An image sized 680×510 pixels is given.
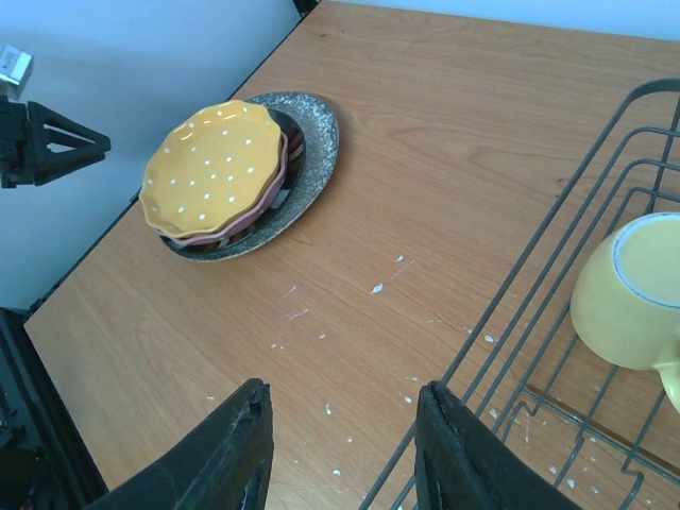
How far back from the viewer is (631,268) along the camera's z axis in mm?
220

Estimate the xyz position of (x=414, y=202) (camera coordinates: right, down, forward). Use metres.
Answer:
(0.080, -0.054, 0.442)

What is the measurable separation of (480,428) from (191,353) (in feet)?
1.442

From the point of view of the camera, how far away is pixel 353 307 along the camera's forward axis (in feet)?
1.345

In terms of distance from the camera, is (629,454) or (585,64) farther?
(585,64)

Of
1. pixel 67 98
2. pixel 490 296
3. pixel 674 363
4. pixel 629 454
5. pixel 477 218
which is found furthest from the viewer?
pixel 67 98

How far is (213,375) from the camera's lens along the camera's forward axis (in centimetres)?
43.3

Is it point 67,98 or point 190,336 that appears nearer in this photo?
point 190,336

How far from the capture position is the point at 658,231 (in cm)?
22.3

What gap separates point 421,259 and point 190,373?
0.272 metres

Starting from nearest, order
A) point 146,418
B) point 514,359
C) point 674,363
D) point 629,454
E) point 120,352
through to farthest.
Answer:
point 674,363 → point 629,454 → point 514,359 → point 146,418 → point 120,352

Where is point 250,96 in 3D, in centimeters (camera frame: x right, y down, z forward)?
(-14.1, -24.8, 65.6)

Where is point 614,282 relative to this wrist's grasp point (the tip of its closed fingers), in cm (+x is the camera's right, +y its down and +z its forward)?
(14.9, -1.7, 12.9)

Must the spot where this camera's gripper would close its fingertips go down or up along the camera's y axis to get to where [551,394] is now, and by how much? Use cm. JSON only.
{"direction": "down", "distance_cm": 7.5}

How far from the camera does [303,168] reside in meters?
0.481

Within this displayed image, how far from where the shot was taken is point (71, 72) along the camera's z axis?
57.4 cm

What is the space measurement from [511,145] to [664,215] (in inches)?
8.84

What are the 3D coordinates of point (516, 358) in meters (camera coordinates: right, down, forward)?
(0.143, 0.085, 0.334)

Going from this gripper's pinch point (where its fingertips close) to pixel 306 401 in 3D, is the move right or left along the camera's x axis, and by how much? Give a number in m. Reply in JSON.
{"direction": "left", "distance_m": 0.032}

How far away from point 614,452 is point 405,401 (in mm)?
150

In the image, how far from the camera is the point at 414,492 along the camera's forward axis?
0.314 metres

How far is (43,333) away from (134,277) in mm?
159

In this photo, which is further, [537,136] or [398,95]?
[398,95]

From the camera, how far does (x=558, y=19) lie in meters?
0.485

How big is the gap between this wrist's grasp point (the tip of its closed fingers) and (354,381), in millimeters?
291

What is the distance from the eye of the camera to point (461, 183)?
0.431 meters

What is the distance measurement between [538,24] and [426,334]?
405 mm
